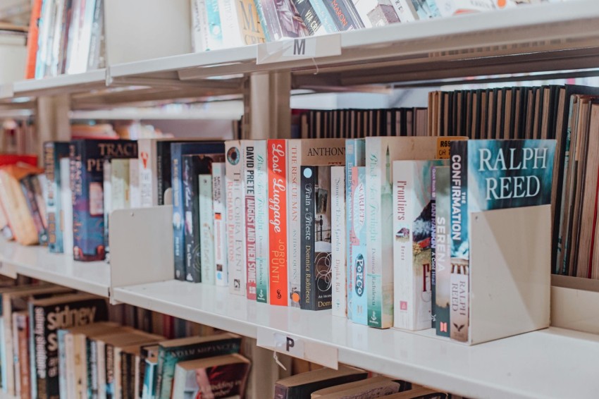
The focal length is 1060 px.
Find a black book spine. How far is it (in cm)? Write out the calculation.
Position in the image: (308, 235)
Endpoints: (306, 166), (308, 309)
Span in pixels = √((308 - 306)² + (309 - 166)²) = 143 px
Real span ≈ 18.8 cm
Depth = focal length × real span / span in pixels = 1060 × 18.8 / 143 = 139.4 cm
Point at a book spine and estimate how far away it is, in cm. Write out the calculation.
Position in the image: (459, 243)
Endpoints: (458, 142), (459, 340)
Span in pixels = √((459 - 458)² + (340 - 142)²) = 198 px
Real span ≈ 22.7 cm
Depth = focal length × real span / span in pixels = 1060 × 22.7 / 198 = 121.5 cm
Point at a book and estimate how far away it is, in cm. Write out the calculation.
Position in the image: (489, 192)
Endpoints: (451, 336), (516, 140)
Span in pixels = √((516 - 451)² + (336 - 140)²) = 206 px
Real span ≈ 23.7 cm
Depth = focal length × real span / span in pixels = 1060 × 23.7 / 206 = 122.0 cm
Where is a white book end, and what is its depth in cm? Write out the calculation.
Position in the image: (509, 271)
Endpoints: (501, 338), (518, 208)
Span in pixels = √((518 - 501)² + (338 - 208)²) = 131 px
Real span ≈ 15.2 cm
Depth = focal length × real span / span in pixels = 1060 × 15.2 / 131 = 123.0 cm
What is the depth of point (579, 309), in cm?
127.0
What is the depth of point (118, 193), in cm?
181.5
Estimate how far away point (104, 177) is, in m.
1.848
